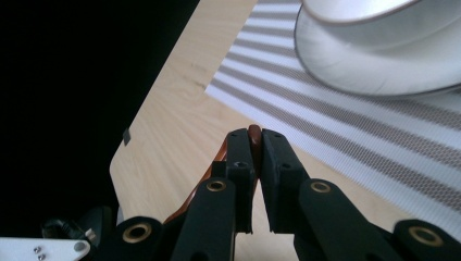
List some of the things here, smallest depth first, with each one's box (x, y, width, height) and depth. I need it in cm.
white bowl: [302, 0, 159, 51]; 13.6 cm
striped placemat: [205, 0, 256, 240]; 16.1 cm
white plate: [295, 7, 166, 90]; 16.2 cm

